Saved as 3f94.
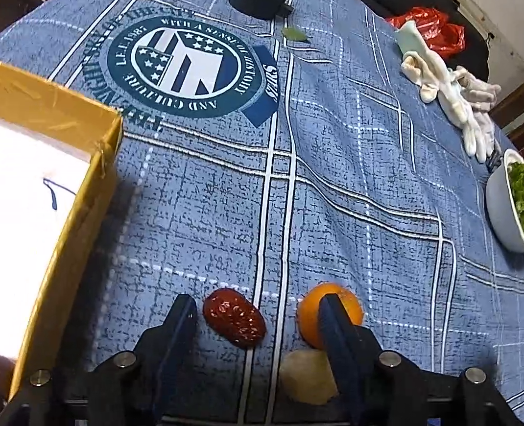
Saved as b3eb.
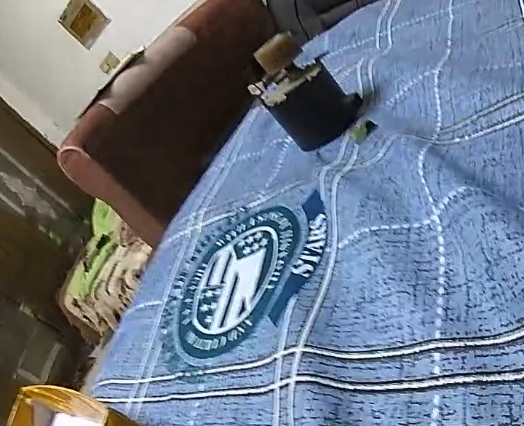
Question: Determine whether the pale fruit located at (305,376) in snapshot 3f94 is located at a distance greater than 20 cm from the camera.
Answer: nope

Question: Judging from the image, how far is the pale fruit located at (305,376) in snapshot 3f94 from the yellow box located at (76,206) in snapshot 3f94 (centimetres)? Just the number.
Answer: 12.0

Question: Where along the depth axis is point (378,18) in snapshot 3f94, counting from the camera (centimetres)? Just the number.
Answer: 44.3

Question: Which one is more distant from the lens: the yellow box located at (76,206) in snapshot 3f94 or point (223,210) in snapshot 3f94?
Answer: point (223,210) in snapshot 3f94

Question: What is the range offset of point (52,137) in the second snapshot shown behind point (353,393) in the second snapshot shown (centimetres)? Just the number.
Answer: 296.0

